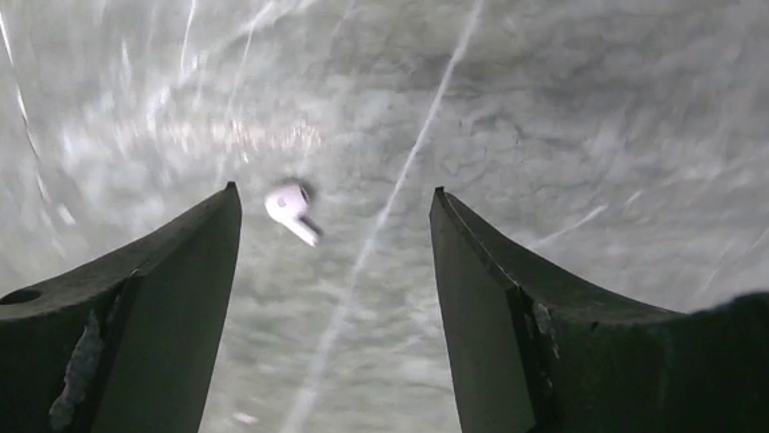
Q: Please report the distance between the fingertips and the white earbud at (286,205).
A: 91 mm
